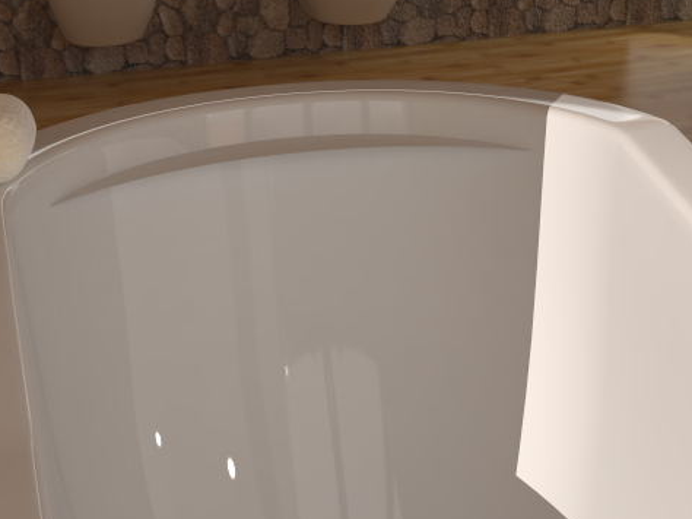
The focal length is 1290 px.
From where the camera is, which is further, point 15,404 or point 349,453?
point 349,453

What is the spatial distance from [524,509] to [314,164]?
54 cm

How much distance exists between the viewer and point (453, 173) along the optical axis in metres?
1.71

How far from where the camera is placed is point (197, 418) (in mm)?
1708

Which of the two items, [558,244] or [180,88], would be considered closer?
[558,244]

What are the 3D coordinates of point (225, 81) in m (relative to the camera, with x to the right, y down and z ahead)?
(-0.42, -0.63, 4.63)

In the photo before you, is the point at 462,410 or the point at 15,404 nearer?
the point at 15,404

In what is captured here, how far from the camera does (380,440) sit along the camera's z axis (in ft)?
5.86

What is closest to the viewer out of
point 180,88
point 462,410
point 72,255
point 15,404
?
point 15,404

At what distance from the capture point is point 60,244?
1513 millimetres

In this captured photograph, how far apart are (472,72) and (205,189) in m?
3.10

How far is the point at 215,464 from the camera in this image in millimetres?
1718

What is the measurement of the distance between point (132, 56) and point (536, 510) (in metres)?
3.41

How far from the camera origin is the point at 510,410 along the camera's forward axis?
1.73m

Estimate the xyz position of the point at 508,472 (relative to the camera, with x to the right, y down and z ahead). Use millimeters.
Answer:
(219, 287, 1727)

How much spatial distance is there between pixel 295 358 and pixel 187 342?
0.16m

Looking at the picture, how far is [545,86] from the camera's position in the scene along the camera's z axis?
445cm

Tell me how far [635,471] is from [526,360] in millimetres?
240

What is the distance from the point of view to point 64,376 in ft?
4.95

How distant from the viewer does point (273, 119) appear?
1.70 metres

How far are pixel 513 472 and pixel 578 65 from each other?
3.22 metres

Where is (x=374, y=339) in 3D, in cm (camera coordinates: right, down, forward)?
(4, 11, 178)

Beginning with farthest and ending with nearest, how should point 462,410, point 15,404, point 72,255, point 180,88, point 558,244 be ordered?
point 180,88
point 462,410
point 558,244
point 72,255
point 15,404
